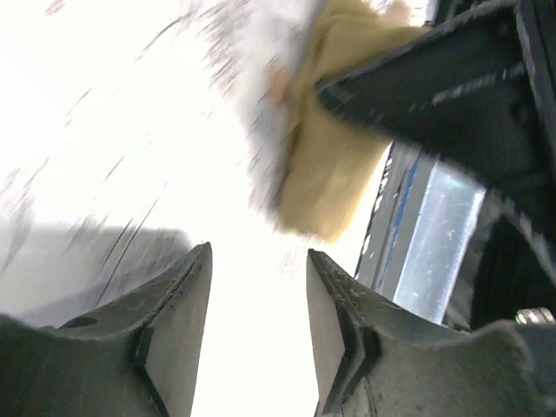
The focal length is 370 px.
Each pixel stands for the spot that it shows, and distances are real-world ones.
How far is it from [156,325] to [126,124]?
67mm

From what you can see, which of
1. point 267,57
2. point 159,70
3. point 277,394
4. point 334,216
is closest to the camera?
point 159,70

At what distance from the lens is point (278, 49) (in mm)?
158

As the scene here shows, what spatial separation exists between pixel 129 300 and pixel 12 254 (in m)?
0.036

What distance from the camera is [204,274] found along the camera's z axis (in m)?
0.123

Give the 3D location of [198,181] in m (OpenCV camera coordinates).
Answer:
(-0.030, -0.010, 0.142)

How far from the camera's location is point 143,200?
124mm

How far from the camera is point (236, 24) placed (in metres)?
0.137

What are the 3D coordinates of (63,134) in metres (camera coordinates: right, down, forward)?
(-0.058, -0.020, 0.099)

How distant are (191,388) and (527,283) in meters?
0.990

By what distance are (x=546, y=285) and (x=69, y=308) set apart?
100.8 cm

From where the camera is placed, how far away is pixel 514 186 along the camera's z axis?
0.138 m

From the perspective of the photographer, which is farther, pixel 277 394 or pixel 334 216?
pixel 277 394

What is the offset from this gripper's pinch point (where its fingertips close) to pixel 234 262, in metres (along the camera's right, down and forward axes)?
(-0.014, 0.005, 0.024)

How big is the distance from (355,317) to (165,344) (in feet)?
0.131

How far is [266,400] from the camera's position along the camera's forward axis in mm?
238

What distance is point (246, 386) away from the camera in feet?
0.698

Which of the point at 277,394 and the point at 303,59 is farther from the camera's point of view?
the point at 277,394

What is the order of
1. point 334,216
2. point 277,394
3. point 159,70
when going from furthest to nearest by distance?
point 277,394, point 334,216, point 159,70

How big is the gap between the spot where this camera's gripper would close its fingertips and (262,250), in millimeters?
40

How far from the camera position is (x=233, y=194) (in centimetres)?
16.0

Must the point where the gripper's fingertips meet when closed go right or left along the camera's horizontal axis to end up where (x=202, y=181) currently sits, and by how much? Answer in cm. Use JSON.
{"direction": "left", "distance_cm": 2.2}

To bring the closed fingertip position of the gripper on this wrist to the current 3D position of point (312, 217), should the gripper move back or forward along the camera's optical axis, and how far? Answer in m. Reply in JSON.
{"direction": "forward", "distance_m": 0.030}

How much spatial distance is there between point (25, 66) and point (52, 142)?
0.019m

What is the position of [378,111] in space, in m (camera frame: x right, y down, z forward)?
(0.041, -0.040, 0.154)

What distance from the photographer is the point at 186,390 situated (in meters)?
0.097

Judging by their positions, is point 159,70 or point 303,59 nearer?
point 159,70
